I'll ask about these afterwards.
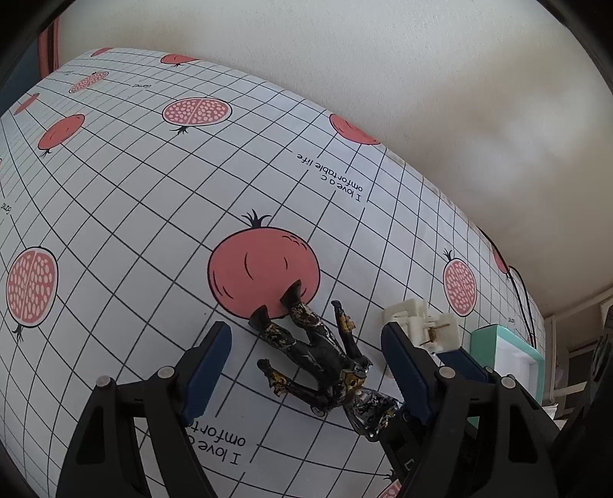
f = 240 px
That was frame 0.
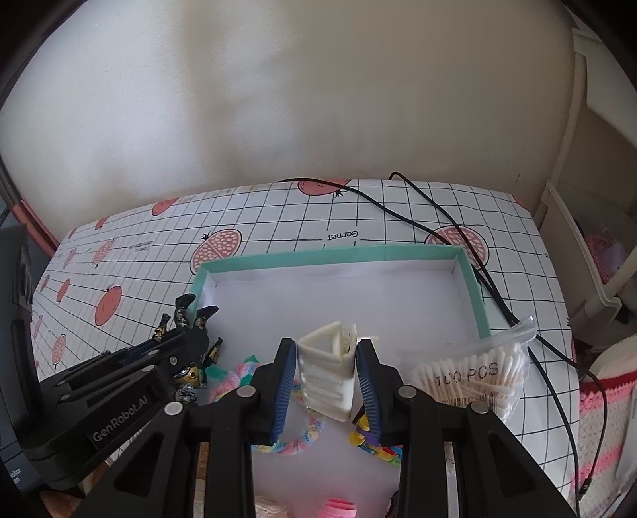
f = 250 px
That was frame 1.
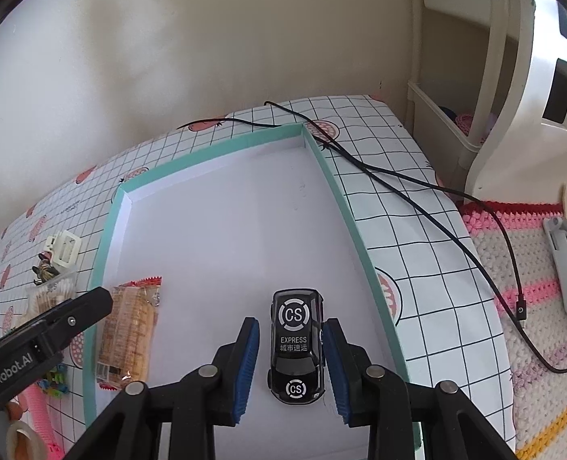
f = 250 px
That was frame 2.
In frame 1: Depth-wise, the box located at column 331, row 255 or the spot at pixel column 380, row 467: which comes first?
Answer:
The spot at pixel column 380, row 467.
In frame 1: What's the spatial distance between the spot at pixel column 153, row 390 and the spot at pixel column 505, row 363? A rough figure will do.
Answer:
~17 cm.
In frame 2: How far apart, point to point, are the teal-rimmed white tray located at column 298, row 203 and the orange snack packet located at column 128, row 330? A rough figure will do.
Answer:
~17 cm.
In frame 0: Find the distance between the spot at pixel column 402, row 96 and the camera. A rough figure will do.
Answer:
~24 cm.
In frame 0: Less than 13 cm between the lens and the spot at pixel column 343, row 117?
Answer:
No.
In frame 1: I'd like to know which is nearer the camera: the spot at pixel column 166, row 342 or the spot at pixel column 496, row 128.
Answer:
The spot at pixel column 166, row 342.
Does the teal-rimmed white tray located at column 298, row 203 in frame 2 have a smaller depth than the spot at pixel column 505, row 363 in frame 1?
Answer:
No.
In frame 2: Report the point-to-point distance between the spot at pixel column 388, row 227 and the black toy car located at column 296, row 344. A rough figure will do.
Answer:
~12 cm.
